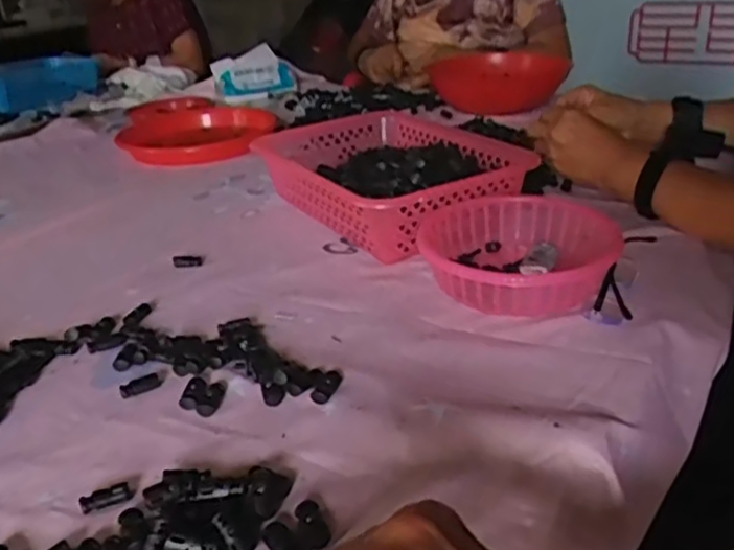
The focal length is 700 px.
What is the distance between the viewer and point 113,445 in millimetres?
453

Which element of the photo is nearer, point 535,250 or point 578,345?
point 578,345

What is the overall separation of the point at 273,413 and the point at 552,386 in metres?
0.192

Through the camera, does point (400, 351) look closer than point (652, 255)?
Yes

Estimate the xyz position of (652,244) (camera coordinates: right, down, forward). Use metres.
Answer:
(0.253, -0.027, 0.617)

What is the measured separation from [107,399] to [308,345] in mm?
152

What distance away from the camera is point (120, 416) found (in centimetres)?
48.0

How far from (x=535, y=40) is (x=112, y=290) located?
0.957 meters

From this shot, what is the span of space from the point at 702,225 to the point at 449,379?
314 mm

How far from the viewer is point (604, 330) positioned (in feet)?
1.732

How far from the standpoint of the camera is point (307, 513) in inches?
15.03

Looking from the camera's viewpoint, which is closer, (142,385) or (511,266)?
(142,385)

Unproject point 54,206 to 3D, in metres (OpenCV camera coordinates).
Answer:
(-0.382, -0.084, 0.854)

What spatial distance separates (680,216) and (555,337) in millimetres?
216

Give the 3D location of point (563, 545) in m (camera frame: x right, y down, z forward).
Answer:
(0.102, 0.141, 0.364)

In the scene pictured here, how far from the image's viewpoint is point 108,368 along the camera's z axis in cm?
53.2

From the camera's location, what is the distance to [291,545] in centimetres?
36.8

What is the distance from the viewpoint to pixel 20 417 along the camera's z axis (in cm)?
48.7

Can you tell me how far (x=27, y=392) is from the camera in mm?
513

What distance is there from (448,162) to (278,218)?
0.201 meters

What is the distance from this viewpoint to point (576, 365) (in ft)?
1.639

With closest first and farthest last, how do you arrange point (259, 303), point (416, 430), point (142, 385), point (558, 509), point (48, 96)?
1. point (558, 509)
2. point (416, 430)
3. point (142, 385)
4. point (259, 303)
5. point (48, 96)

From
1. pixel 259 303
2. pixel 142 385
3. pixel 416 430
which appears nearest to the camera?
pixel 416 430
